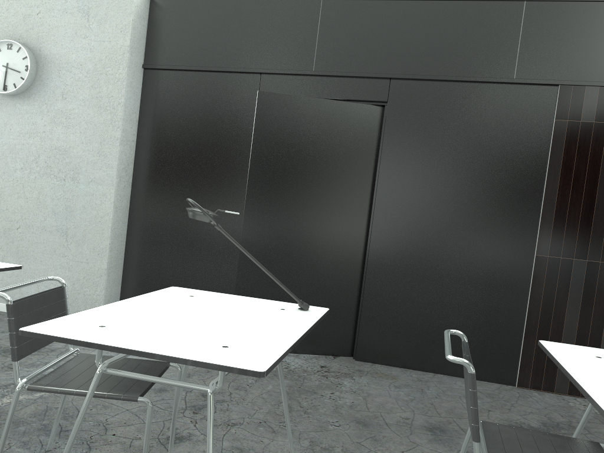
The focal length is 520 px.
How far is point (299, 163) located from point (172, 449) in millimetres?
2116

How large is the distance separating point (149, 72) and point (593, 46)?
311 centimetres

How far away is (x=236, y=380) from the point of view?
10.1 ft

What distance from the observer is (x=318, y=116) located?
11.9 ft

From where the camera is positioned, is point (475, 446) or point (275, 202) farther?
point (275, 202)

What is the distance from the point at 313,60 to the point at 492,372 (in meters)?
2.48

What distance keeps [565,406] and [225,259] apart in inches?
96.5

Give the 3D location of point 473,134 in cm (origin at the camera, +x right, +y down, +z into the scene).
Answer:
(114, -62, 349)

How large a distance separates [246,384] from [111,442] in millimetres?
965

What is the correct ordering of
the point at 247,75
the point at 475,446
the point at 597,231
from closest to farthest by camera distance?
1. the point at 475,446
2. the point at 597,231
3. the point at 247,75

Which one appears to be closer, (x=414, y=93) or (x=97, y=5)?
(x=414, y=93)

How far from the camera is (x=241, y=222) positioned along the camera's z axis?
12.7ft

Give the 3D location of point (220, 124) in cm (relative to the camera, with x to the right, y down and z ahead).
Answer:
(-61, -76, 390)

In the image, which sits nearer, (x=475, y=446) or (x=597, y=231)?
(x=475, y=446)

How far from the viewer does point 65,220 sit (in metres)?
3.95

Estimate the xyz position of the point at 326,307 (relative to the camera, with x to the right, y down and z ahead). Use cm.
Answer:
(17, 57, 373)

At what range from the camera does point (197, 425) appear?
2.44 meters

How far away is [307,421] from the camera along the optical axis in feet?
8.55

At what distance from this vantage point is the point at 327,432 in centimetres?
250

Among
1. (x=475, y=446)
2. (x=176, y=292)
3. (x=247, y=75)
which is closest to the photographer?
(x=475, y=446)

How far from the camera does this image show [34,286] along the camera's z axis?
4.03 metres

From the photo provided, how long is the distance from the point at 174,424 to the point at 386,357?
1967 mm

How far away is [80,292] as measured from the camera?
3937 millimetres
